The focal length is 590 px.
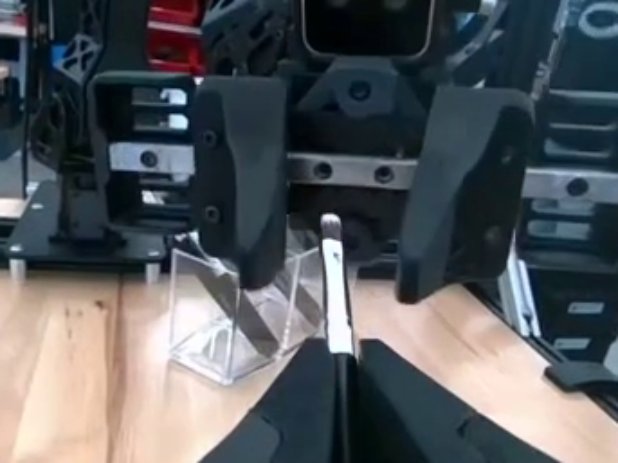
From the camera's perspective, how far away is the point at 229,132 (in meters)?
0.165

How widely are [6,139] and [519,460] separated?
1959mm

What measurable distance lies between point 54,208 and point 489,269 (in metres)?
0.481

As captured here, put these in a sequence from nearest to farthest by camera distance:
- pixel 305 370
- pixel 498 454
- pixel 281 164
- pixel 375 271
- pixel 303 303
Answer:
pixel 498 454 → pixel 305 370 → pixel 281 164 → pixel 303 303 → pixel 375 271

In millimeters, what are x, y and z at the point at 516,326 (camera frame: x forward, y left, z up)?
(516, -183, -85)

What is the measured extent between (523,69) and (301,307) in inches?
11.98

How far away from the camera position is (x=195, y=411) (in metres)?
0.338

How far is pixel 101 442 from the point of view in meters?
0.300

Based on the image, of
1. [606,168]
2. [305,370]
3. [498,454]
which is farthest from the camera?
[606,168]

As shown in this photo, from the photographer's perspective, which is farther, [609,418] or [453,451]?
[609,418]

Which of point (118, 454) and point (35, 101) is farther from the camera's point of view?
point (35, 101)

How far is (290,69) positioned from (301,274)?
20.6 cm

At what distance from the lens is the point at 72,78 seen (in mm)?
422

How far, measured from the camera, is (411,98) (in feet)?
0.622

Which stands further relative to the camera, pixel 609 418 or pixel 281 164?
pixel 609 418

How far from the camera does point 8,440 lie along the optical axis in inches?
11.45

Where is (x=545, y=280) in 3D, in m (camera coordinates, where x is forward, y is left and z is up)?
(0.620, -0.249, -0.052)

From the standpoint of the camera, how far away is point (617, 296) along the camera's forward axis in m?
0.654

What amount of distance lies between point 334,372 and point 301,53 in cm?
13.9

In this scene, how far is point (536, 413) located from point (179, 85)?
0.332m

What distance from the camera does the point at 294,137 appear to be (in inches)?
7.56

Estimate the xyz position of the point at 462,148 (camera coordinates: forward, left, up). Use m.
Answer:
(0.161, -0.041, 0.022)

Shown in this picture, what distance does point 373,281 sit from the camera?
57.0 centimetres
